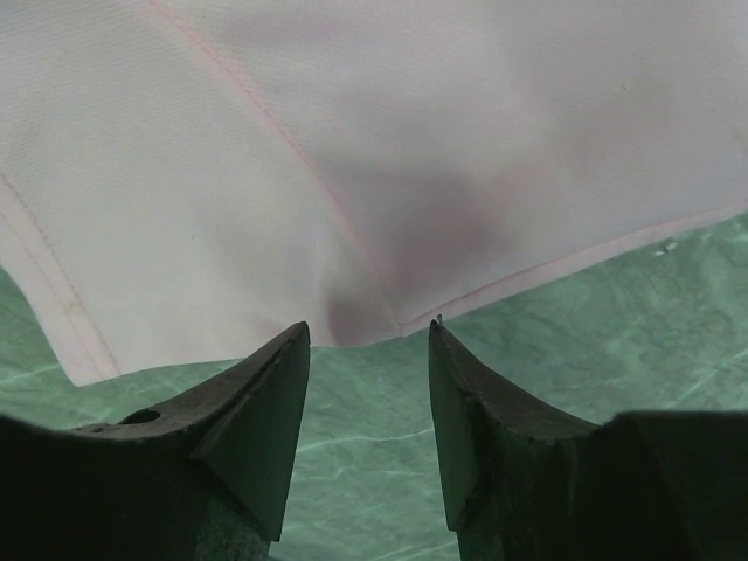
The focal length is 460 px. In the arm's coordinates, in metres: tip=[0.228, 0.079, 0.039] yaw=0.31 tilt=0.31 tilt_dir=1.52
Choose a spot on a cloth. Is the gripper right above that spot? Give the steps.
Cloth: pixel (229, 170)
Spot straight below the gripper: (361, 281)
Gap right in the picture ≈ -0.041 m
Gap up in the picture ≈ 0.047 m
Picture right, in the arm's axes = (cos(yaw), sin(yaw)) = (cos(0.31), sin(0.31)) = (0.952, 0.305)
Picture up, in the arm's axes = (-sin(yaw), cos(yaw)) = (-0.305, 0.952)
Move = gap right × picture right + gap up × picture up = -0.041 × (0.952, 0.305) + 0.047 × (-0.305, 0.952) = (-0.053, 0.032) m
Goal = tip + move = (0.228, 0.079) + (-0.053, 0.032) = (0.175, 0.111) m
Length of the move = √((-0.053)² + 0.032²) = 0.062 m
Lined up (within 0.02 m)? 0.062 ≥ 0.02, so no
